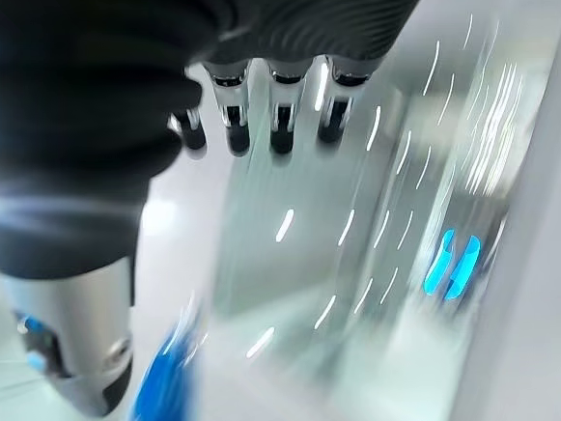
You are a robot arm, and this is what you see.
Prompt: Find the distance between pixel x=16, y=270 and the camera.
Response: 61mm

Prompt: Checking: how far is pixel x=520, y=53 from pixel x=357, y=75?
Response: 591mm

Prompt: Depth estimate for pixel x=533, y=318, please.
Response: 508mm

Prompt: What's the z-distance of pixel x=357, y=75 from the camera?
Response: 115mm

Prompt: Find the distance between pixel x=28, y=276 and the camera.
Response: 62mm

